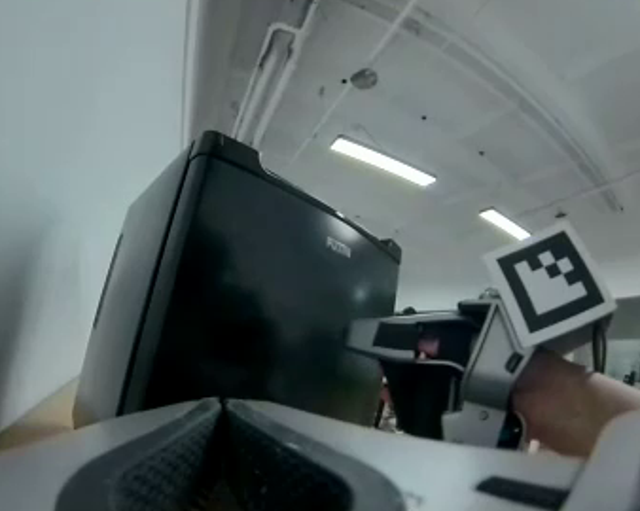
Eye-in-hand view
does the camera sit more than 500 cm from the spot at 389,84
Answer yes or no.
No
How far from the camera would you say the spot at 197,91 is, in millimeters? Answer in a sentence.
The spot at 197,91 appears at a camera distance of 2011 mm.
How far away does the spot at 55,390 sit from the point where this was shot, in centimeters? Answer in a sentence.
Looking through the camera, the spot at 55,390 is about 48.0 cm away.
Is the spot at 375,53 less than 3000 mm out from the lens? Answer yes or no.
Yes
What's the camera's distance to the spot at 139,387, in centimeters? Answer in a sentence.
Looking through the camera, the spot at 139,387 is about 20.2 cm away.
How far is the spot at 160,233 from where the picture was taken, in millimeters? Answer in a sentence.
The camera sees the spot at 160,233 at a depth of 264 mm.
